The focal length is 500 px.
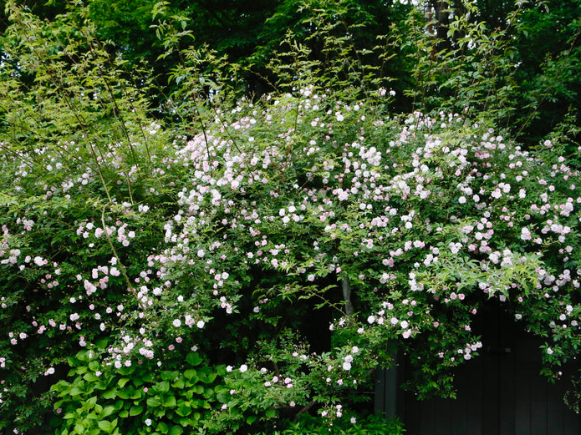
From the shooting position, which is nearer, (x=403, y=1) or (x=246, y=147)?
(x=246, y=147)

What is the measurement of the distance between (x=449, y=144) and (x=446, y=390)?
190 cm

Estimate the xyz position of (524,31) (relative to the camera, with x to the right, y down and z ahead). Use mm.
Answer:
(2050, -1630, 4314)

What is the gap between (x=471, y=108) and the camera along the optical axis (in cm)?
436

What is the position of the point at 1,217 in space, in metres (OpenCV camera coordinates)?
(-2.24, 0.00, 3.98)

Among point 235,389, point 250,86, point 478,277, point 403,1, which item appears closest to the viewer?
point 478,277

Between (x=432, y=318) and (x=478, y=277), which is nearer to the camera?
(x=478, y=277)

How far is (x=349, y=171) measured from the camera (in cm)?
401

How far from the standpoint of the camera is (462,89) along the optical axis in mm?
4515

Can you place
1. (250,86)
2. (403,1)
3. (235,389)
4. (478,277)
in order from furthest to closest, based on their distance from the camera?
1. (250,86)
2. (403,1)
3. (235,389)
4. (478,277)

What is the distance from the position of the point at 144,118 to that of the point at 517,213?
10.6 ft

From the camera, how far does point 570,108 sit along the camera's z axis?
5939mm

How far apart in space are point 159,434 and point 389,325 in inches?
69.0

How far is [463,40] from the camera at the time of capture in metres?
4.27

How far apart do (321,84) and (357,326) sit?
101 inches

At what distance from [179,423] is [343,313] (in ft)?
4.72

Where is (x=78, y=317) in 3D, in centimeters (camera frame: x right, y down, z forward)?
(-159, 75, 380)

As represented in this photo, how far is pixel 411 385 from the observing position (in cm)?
389

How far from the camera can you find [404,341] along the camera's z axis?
391 cm

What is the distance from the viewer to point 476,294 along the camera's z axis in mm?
4206

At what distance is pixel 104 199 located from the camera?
4151 mm

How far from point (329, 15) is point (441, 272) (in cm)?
294

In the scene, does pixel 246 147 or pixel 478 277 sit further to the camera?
pixel 246 147
